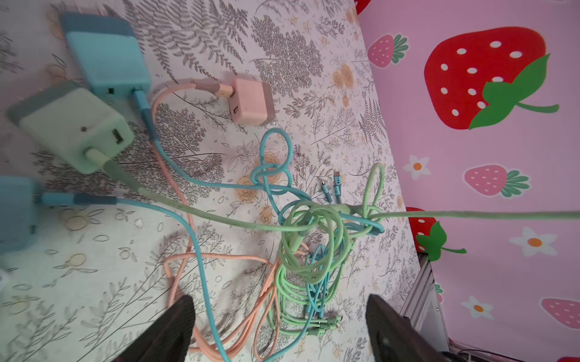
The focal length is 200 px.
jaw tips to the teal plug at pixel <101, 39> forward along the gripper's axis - 11.8 centimetres.
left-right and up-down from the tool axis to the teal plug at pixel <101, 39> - Left by 13.4 centimetres / up by 11.2 centimetres.
